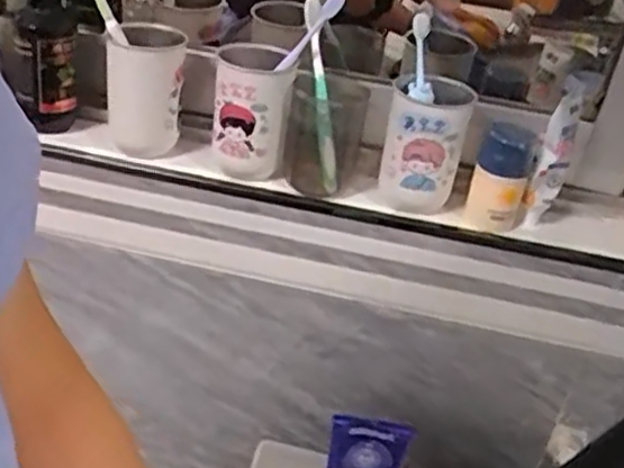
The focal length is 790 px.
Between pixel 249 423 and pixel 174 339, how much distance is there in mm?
136

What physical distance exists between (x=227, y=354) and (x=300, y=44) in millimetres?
357

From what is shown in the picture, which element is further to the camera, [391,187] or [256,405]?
[256,405]

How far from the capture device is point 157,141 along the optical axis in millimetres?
789

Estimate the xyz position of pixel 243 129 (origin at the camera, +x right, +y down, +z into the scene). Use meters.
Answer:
(-0.066, -0.099, 0.757)

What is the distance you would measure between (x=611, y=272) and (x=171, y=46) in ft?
1.57

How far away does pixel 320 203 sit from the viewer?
796 mm

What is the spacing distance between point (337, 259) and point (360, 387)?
6.41 inches

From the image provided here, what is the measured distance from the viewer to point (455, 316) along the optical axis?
0.82 m

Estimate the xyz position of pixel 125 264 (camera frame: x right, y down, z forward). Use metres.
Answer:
(-0.205, 0.034, 0.865)

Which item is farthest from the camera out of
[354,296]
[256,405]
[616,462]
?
[256,405]

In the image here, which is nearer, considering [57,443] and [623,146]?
[57,443]

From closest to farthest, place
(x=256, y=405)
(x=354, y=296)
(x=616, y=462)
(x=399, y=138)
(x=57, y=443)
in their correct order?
(x=616, y=462) → (x=57, y=443) → (x=399, y=138) → (x=354, y=296) → (x=256, y=405)

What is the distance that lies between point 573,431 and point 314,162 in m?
0.40

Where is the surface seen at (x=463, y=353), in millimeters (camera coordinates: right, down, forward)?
(158, 125, 835)

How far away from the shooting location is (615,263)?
30.34 inches

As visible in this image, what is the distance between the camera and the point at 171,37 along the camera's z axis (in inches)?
30.92

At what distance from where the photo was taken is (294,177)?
2.607 feet

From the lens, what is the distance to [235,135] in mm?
764

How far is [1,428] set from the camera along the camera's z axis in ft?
1.00

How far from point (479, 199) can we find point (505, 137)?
64 mm

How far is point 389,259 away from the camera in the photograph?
2.621ft

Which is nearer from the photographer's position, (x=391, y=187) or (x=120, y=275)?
(x=391, y=187)
